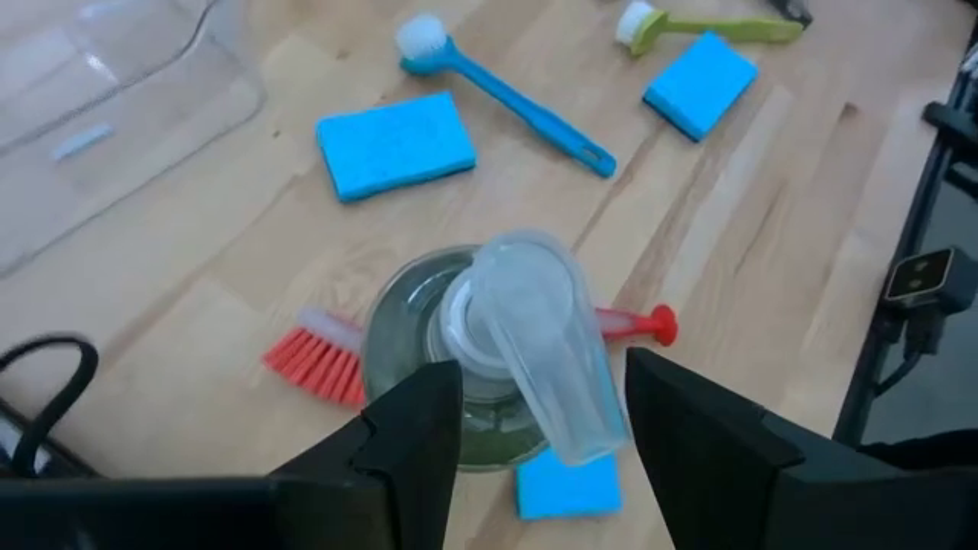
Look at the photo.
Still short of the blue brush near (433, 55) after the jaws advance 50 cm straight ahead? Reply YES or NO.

NO

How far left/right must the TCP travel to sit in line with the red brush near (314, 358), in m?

left 0.112 m

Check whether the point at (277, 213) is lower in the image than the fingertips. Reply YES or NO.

NO

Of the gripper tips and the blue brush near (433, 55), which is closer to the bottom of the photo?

the gripper tips

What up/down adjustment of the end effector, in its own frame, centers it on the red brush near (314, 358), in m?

down 0.082 m

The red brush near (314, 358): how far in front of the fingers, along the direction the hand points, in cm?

~15.1 cm

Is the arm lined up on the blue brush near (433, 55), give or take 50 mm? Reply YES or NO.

NO

